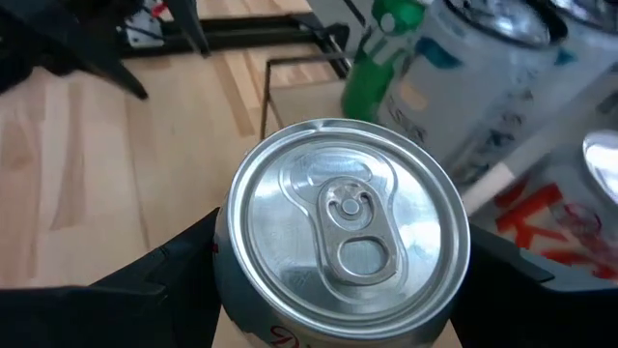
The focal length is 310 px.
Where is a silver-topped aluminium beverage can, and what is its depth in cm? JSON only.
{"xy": [589, 51], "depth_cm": 14.3}
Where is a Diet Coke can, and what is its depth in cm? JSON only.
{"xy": [552, 213], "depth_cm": 14.2}
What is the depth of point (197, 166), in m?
0.41
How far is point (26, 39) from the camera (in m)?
0.14
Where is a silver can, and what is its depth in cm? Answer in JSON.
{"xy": [486, 47], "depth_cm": 11.6}
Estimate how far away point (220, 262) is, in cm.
7.3
